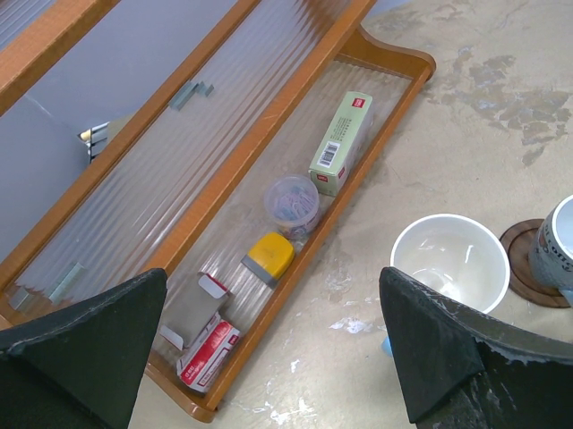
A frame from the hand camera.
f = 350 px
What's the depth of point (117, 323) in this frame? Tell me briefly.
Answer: The camera is separated from point (117, 323) by 106 mm.
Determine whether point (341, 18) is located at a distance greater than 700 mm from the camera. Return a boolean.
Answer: False
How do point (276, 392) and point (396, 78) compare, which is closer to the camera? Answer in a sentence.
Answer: Of the two, point (276, 392) and point (396, 78), the one nearest the camera is point (276, 392).
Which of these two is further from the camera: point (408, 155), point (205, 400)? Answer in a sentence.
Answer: In terms of distance to the camera, between point (408, 155) and point (205, 400) the larger belongs to point (408, 155).
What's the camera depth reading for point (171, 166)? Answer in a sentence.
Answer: As far as I can tell, point (171, 166) is 306 mm from the camera.
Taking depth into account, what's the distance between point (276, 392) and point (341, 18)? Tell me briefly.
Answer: Between point (276, 392) and point (341, 18), the distance is 370 mm.
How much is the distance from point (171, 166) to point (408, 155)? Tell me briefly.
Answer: distance from point (171, 166) to point (408, 155) is roughly 279 mm
